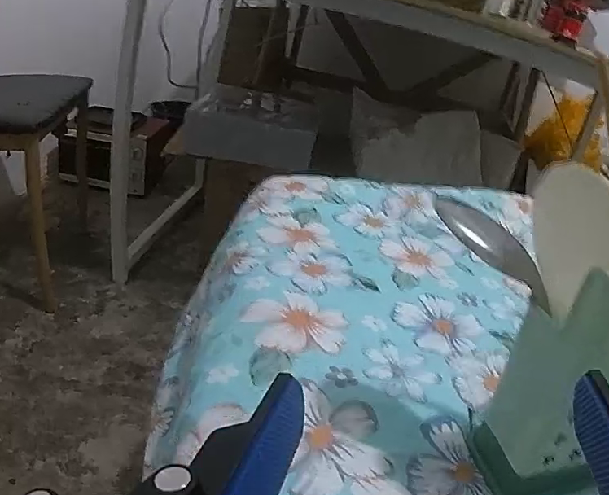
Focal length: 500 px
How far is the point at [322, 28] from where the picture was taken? 183.8 centimeters
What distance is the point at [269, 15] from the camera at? 150.0 centimeters
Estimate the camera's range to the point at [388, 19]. 78.0 centimeters
